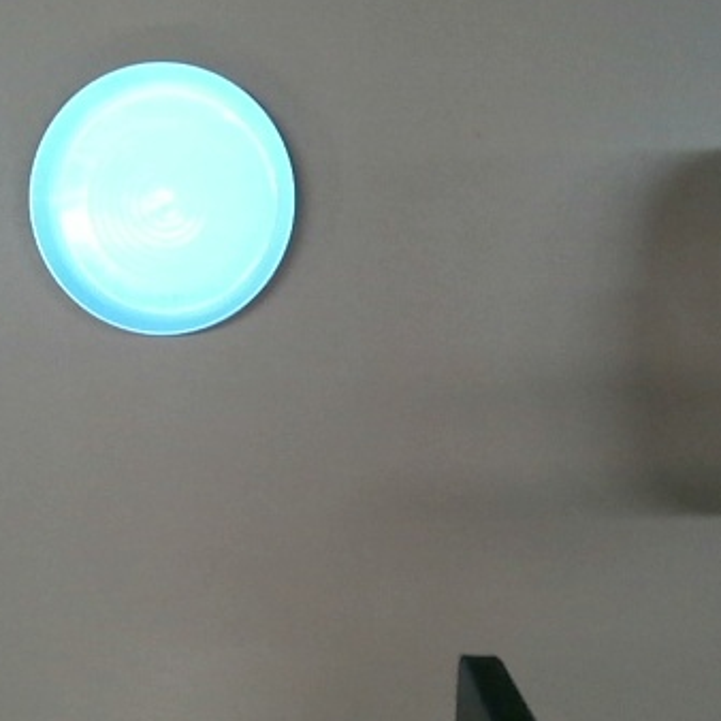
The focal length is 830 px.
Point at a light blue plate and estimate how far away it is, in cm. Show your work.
Pixel: (161, 175)
Edge pixels: (162, 62), (162, 333)
Size in the image = 333 - 62 = 271 px
True size ≈ 18.5 cm
Distance = focal length × true size / size in the image = 830 × 18.5 / 271 = 56.7 cm
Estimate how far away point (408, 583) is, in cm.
61.0
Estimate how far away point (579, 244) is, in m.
0.574
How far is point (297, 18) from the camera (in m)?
0.567
